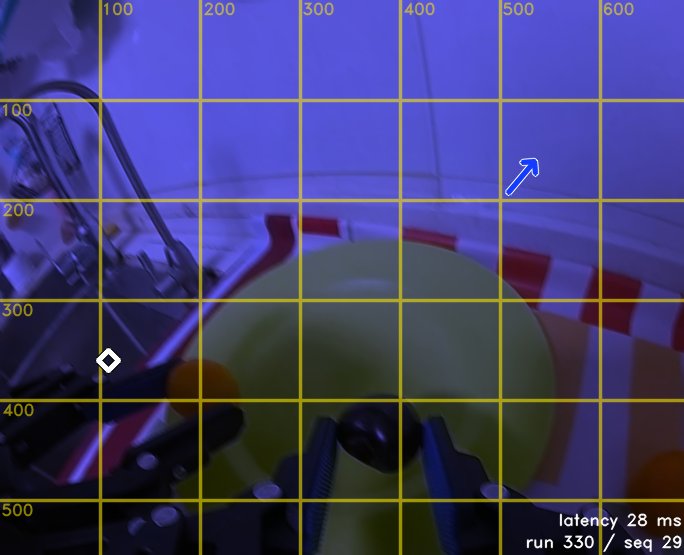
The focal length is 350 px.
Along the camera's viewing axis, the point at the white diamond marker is 31.6 cm out.
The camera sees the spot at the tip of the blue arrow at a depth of 18.5 cm.
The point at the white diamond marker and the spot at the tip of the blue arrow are 43.0 cm apart.
